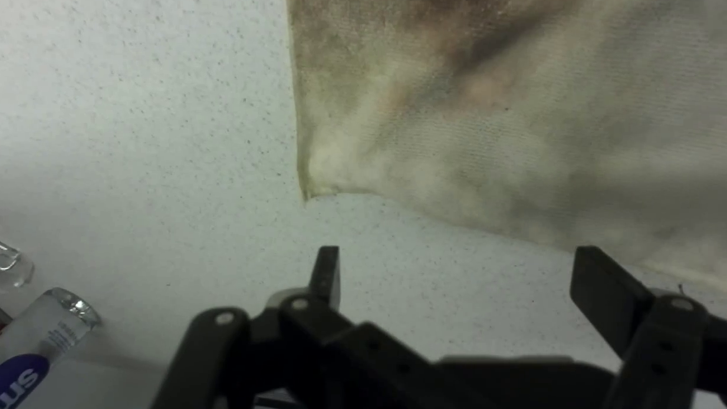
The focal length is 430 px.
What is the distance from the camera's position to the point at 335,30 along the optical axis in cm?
22.0

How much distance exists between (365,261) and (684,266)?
19.6cm

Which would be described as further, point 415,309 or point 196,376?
point 415,309

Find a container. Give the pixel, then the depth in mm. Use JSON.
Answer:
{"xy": [45, 333], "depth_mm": 522}

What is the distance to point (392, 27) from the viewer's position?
8.23 inches

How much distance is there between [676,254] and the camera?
232mm

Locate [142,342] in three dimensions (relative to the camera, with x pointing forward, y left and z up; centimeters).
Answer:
(58.4, 29.5, -18.5)

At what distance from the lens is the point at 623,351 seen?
5.09 inches

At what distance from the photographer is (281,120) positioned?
26.7cm

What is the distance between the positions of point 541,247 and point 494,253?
2.9cm

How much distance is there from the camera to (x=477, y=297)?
0.31 metres

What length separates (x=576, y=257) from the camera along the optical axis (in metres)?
0.16

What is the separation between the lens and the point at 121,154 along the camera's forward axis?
345mm

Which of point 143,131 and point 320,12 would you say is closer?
point 320,12

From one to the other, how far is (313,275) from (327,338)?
0.04 metres

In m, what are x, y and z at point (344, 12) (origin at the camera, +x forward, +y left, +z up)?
(0.212, 0.009, 0.095)

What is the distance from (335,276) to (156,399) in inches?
2.53

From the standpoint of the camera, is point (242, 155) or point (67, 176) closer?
point (242, 155)
